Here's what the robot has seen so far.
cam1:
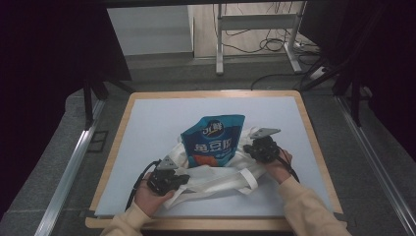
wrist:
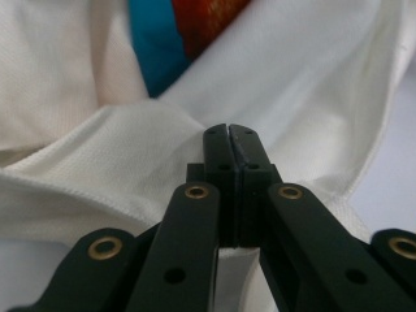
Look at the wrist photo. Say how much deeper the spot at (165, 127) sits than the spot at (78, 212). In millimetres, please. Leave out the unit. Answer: 24
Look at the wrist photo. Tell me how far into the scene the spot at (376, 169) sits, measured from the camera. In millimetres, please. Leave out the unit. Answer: 169
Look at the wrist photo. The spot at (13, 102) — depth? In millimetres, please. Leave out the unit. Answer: 129
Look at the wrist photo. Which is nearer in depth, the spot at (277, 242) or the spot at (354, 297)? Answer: spot at (354, 297)
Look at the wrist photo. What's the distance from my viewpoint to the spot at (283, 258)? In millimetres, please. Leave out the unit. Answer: 72
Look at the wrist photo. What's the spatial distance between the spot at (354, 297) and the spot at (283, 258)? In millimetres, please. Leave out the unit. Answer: 26
